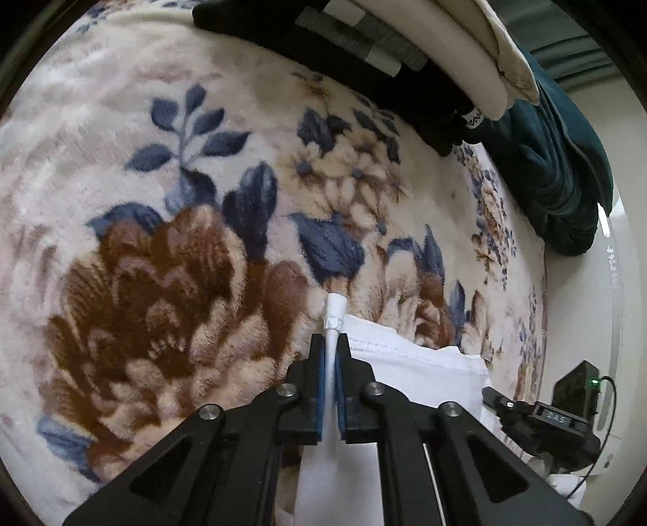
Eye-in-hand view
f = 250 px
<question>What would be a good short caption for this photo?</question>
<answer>Gripper handling white cloth on a floral blanket</answer>
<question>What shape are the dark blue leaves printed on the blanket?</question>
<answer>Pointed ovals</answer>
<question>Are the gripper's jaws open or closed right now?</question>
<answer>Nearly closed, pinching white fabric</answer>
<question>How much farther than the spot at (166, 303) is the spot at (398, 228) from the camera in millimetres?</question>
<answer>~87 millimetres</answer>
